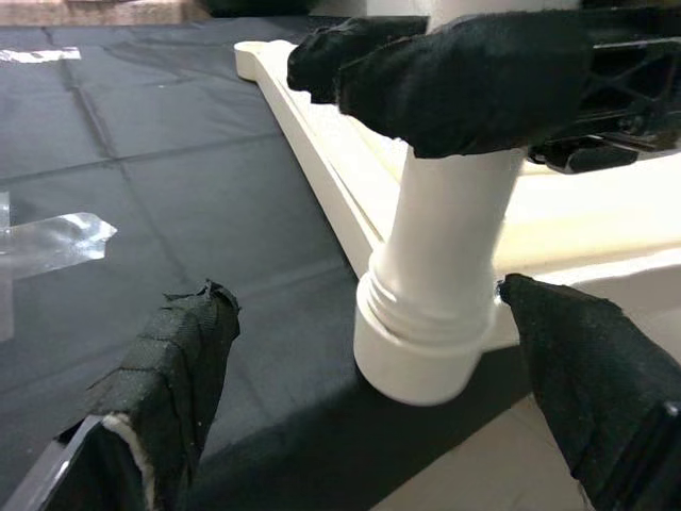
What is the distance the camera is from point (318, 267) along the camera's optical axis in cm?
26.3

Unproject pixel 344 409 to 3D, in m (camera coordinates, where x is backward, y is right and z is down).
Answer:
(-0.195, 0.002, 0.072)

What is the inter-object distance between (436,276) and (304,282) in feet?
0.37

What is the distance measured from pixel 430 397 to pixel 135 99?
1.481ft

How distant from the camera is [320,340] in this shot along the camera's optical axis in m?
0.22

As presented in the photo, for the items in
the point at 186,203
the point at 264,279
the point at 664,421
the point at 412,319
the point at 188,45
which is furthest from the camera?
the point at 188,45

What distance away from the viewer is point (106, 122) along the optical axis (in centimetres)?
41.9

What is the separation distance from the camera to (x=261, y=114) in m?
0.46

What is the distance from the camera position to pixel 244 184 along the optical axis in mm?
338

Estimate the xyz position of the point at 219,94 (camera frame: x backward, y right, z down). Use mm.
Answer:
(-506, -140, -179)

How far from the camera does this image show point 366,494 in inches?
8.76

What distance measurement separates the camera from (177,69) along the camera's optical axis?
1.897 feet

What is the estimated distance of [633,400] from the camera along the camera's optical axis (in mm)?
62

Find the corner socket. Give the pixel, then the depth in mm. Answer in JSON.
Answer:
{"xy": [426, 347], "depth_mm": 170}

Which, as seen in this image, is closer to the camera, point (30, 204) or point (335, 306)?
point (335, 306)

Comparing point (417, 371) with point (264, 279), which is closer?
point (417, 371)

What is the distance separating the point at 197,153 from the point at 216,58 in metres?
0.33

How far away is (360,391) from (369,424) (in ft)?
0.06
